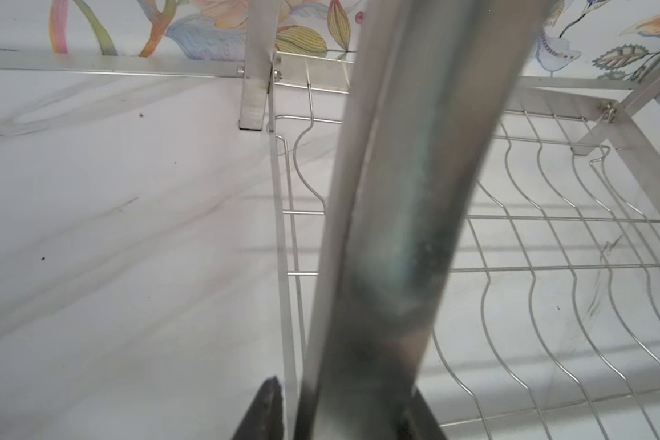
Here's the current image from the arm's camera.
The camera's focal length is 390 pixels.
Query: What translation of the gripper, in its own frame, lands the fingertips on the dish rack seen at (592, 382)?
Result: 19.2 cm right, 16.6 cm down, 13.0 cm forward.
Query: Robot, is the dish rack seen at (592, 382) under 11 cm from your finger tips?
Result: No.
